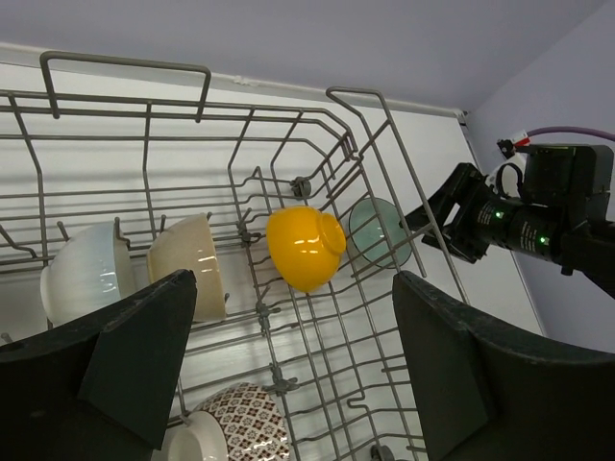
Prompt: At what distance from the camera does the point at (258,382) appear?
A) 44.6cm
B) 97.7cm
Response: A

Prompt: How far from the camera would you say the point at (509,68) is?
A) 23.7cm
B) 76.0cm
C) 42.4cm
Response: B

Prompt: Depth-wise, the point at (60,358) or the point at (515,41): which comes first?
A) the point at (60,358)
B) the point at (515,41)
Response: A

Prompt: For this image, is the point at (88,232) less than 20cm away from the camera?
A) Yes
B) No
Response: B

